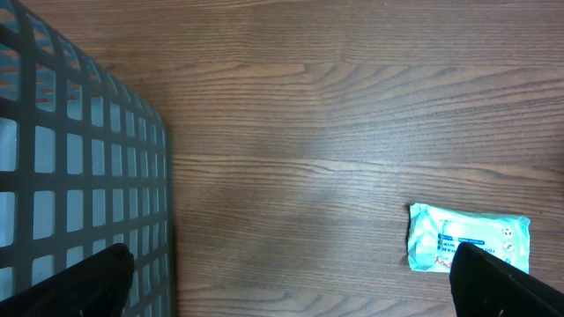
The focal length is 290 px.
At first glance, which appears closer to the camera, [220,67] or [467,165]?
[467,165]

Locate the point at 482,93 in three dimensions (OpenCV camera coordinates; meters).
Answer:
(0.242, -0.080, 0.345)

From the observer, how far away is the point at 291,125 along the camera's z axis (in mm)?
364

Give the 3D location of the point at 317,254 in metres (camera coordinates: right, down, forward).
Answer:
(0.042, 0.116, 0.347)

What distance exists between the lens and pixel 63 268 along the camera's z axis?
0.168 metres

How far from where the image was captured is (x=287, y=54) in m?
0.372

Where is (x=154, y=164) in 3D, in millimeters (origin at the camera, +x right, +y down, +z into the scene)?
(-135, 5, 300)

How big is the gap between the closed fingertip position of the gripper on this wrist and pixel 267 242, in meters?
0.269

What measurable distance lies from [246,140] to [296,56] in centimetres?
12.7

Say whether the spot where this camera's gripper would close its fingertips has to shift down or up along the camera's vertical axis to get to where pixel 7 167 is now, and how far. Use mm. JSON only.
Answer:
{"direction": "up", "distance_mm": 30}

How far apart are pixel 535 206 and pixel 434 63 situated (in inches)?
8.05

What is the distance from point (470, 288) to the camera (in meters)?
0.071

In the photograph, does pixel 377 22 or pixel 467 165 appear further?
pixel 377 22

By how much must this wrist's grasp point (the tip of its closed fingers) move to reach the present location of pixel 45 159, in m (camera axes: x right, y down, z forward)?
(-0.135, -0.034, 0.067)

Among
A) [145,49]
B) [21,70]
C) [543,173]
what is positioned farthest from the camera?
[145,49]

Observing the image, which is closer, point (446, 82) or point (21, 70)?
point (21, 70)

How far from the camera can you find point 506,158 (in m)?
0.336

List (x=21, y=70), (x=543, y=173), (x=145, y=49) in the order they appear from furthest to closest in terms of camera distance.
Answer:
(x=145, y=49) > (x=543, y=173) > (x=21, y=70)

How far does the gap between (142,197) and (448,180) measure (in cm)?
33.8

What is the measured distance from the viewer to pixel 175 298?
0.358 meters

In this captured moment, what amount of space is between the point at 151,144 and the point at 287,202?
6.65 inches

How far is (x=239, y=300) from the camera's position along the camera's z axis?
35.2 centimetres

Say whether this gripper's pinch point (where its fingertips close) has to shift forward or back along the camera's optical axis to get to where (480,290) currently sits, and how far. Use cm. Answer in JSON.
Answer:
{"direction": "back", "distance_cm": 2.8}

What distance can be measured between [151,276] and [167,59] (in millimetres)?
276

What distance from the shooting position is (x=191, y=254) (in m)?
0.362

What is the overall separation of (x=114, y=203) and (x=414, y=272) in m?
0.324

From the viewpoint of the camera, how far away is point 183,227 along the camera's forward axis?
36.6cm
